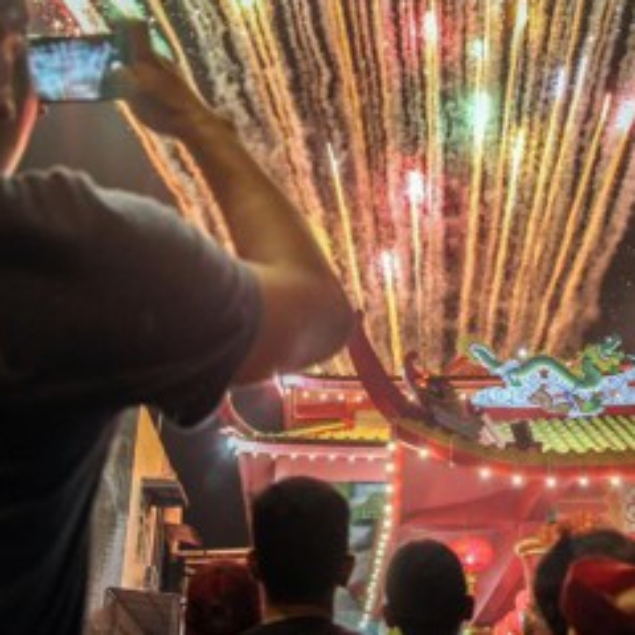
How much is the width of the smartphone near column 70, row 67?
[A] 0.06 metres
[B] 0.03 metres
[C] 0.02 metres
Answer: A
